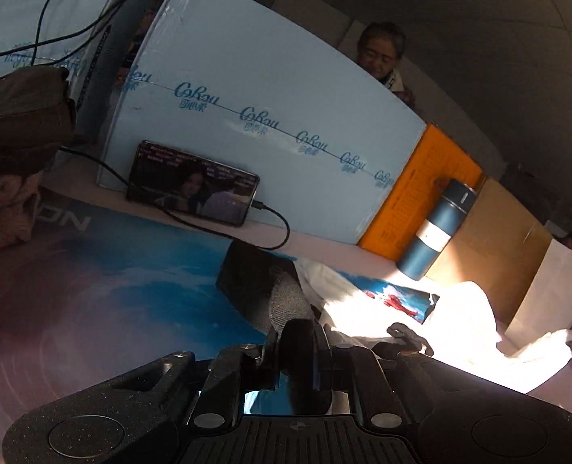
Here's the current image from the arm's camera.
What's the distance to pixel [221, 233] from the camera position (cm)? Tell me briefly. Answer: In camera coordinates, pixel [221, 233] has a depth of 36.1 centimeters.
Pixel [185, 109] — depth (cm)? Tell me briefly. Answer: Along the camera's viewing axis, pixel [185, 109] is 31.8 centimeters out.
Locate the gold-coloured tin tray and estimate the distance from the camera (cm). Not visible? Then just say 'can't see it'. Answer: can't see it
